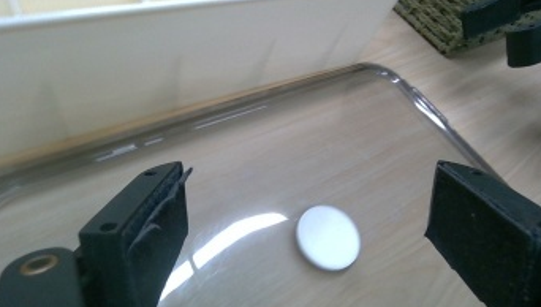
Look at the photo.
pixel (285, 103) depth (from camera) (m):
0.235
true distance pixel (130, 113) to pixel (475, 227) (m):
0.167
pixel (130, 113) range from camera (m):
0.185
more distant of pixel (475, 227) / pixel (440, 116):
pixel (440, 116)
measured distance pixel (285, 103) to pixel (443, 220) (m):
0.158
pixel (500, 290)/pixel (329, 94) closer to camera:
pixel (500, 290)
